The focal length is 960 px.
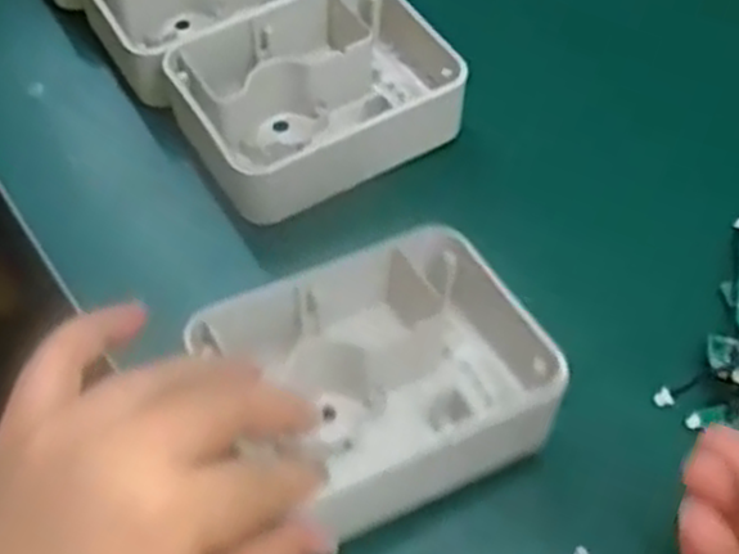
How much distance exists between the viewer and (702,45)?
28.56 inches

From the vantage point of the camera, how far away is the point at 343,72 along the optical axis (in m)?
0.48

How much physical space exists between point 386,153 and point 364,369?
0.419 ft

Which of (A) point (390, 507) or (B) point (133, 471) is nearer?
(B) point (133, 471)

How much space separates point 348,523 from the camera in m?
0.34

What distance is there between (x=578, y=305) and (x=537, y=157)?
0.12m

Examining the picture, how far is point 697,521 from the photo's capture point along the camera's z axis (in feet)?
0.88

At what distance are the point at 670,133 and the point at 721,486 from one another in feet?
1.67

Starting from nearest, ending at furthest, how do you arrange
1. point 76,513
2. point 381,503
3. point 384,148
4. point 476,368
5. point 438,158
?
point 76,513
point 381,503
point 476,368
point 384,148
point 438,158

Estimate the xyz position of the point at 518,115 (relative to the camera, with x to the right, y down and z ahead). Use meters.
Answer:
(0.111, -0.121, 0.729)

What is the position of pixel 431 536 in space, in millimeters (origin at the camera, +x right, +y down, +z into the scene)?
(25, 104, 381)

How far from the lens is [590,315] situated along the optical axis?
736 mm

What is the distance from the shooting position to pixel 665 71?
0.73 metres

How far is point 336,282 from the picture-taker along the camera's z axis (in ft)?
1.34

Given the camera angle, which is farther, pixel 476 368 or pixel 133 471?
pixel 476 368

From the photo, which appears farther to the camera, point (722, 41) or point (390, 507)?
point (722, 41)

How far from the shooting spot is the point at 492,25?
2.317 ft

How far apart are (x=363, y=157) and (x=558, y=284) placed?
32.1cm

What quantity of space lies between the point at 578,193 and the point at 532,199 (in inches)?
1.41

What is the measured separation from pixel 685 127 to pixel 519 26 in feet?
0.49

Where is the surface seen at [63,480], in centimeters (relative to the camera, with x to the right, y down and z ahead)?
(-8.7, 5.8, 26.9)

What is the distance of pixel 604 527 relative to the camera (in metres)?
0.39

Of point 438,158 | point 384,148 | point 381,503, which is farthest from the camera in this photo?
point 438,158
